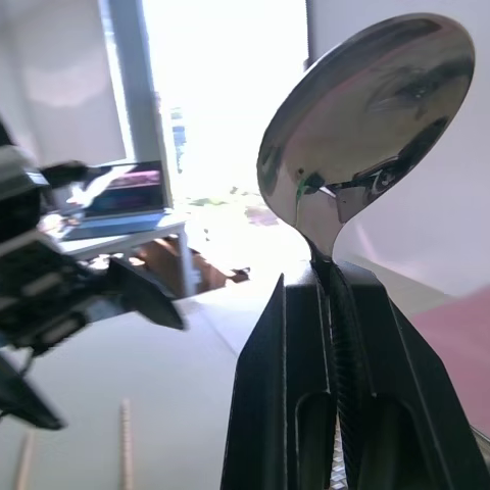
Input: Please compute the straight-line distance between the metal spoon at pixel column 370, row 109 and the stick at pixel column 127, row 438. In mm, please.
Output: 462
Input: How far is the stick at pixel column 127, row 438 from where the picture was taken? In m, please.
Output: 0.442
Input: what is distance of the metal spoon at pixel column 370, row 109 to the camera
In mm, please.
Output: 88
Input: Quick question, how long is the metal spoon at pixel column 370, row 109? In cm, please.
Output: 5.3
